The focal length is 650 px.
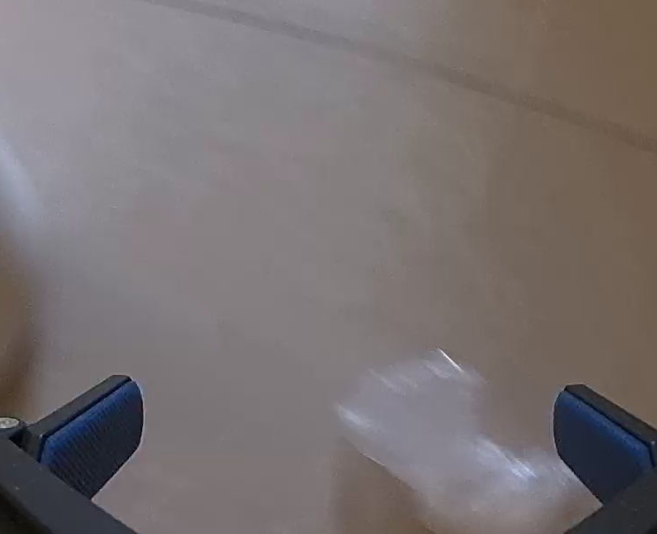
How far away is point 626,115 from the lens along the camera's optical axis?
36.7cm

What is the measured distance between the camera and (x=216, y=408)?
1.023ft

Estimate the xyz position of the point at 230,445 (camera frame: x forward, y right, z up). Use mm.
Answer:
(306, -47, -86)

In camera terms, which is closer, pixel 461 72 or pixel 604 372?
pixel 604 372

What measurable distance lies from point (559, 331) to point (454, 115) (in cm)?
13.6

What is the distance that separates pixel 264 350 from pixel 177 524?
9.7 cm

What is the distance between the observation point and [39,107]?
37.1 cm

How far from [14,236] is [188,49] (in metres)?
0.154

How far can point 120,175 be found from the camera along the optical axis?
35.4 centimetres

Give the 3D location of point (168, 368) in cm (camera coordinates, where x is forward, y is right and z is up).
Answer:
(31.8, -8.0, -5.1)

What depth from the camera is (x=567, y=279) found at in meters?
0.332

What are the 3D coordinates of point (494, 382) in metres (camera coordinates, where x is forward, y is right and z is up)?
(0.315, 0.081, -0.058)

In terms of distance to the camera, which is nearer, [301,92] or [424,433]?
[424,433]

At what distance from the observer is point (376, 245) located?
0.340 meters

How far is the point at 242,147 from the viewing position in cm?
36.0

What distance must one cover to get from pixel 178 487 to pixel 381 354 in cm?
11.8

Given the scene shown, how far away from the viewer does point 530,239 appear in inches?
13.39

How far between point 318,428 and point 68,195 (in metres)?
0.188

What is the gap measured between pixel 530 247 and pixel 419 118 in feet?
0.319

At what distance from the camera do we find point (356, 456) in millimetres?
304
